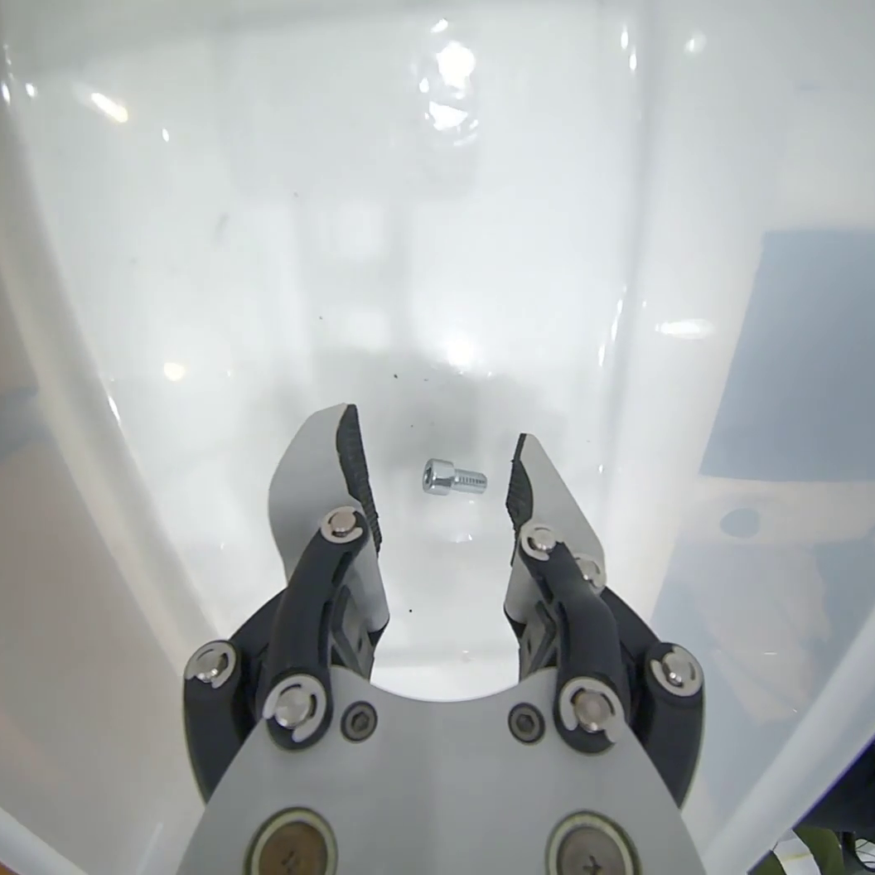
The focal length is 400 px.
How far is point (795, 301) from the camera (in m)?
0.122
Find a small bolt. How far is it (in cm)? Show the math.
Pixel: (456, 480)
Endpoints: (422, 476), (485, 476)
Size in pixels = 485 - 422 = 63 px
True size: about 2.4 cm
Distance from the camera = focal length * true size / size in pixels = 400 * 2.4 / 63 = 15.2 cm
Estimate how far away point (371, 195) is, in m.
0.108
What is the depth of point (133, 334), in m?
0.124
